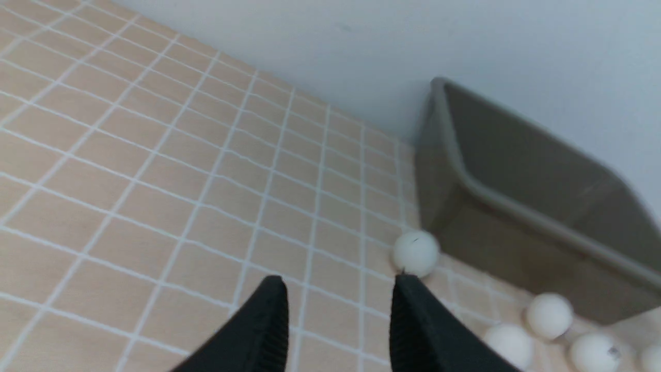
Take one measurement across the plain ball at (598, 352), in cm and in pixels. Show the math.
Real size ≈ 4.4 cm
Edges: (569, 352), (618, 352)
Size in the image = 618 − 569 = 49 px
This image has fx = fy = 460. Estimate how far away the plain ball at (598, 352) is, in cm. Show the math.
Distance from the camera = focal length × real size ÷ size in the image = 460 × 4.4 ÷ 49 = 41.3 cm
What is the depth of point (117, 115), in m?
0.377
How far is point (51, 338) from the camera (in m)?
0.231
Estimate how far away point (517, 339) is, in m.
0.364
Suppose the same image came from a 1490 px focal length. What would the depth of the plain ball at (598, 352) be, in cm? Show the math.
Distance from the camera = focal length × real size ÷ size in the image = 1490 × 4.4 ÷ 49 = 133.8 cm
